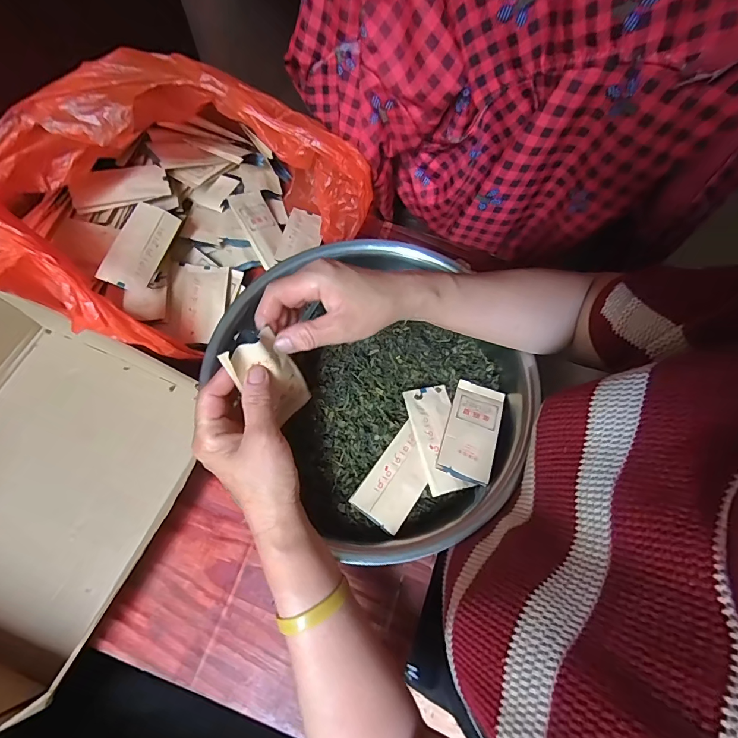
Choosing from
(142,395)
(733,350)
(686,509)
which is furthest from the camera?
(142,395)

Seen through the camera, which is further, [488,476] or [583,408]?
[488,476]

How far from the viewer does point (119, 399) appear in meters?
0.483

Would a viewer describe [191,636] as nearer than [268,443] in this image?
No

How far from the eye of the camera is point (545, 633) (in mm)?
216

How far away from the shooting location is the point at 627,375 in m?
0.274

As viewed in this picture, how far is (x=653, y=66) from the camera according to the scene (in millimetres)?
339

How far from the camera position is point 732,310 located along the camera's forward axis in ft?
0.800

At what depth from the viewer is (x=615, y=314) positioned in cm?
33.8

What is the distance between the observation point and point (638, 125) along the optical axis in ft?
1.223

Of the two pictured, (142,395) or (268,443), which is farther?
(142,395)

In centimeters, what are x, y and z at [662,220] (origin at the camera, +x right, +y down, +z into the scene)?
(36.3, -18.3, 49.2)

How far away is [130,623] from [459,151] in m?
0.642

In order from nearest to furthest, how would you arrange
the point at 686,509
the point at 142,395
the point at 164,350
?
the point at 686,509, the point at 164,350, the point at 142,395

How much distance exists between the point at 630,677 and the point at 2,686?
1.672 feet

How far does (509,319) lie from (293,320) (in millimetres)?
199

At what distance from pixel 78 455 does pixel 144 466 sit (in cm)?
7.8

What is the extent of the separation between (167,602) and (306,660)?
213 millimetres

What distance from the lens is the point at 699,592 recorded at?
18.4 cm

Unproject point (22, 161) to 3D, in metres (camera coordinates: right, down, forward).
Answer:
(-0.338, -0.203, 0.389)

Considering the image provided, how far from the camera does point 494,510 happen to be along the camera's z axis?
354 millimetres

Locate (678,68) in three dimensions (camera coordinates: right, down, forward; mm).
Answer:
(258, -251, 332)

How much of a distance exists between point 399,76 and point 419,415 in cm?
34.2
